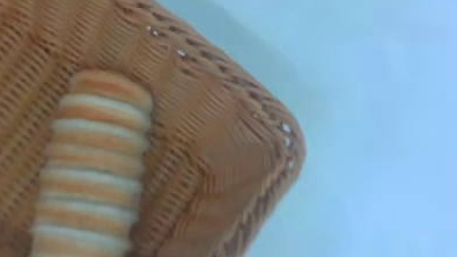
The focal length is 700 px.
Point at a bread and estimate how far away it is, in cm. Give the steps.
Location: (87, 206)
Edge pixels: (39, 179), (141, 195)
Apparent span = √((141 - 39)² + (195 - 179)²) = 103 px
Actual span ≈ 6.3 cm
Distance = focal length × actual span / apparent span = 700 × 6.3 / 103 = 42.8 cm
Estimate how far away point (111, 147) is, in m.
0.42
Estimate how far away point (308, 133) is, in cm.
49.2
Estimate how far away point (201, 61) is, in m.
0.41
